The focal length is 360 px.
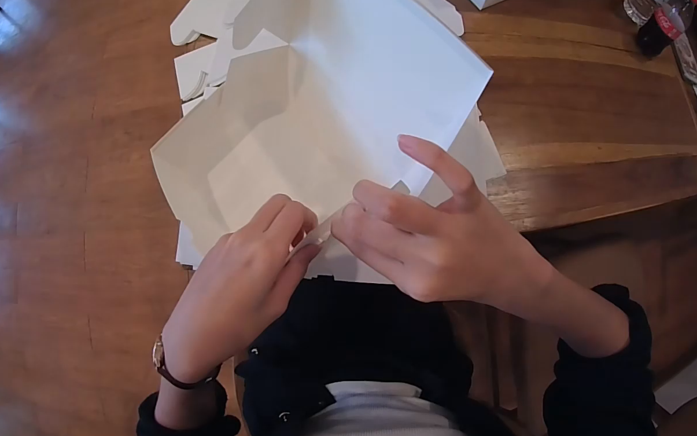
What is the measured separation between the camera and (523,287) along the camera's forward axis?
0.699 feet

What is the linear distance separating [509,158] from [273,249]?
27.1 cm

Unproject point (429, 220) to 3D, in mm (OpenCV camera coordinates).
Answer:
(42, 2, 181)

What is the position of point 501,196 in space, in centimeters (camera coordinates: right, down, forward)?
(16.0, -2.0, 34.7)

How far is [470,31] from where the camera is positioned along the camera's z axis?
37.7 cm

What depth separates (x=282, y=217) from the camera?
0.779 feet

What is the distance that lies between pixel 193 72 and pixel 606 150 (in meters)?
0.51

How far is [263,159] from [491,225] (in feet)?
0.74

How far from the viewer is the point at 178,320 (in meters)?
0.21

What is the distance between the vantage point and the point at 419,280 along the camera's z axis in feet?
0.64

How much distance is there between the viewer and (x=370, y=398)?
381 millimetres

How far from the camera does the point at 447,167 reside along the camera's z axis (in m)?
0.17

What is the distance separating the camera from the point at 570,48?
381 mm

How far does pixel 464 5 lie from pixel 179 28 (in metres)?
0.37

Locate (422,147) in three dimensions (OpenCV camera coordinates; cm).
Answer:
(3.7, -3.3, 16.9)

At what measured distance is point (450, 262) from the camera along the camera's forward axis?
0.19 metres
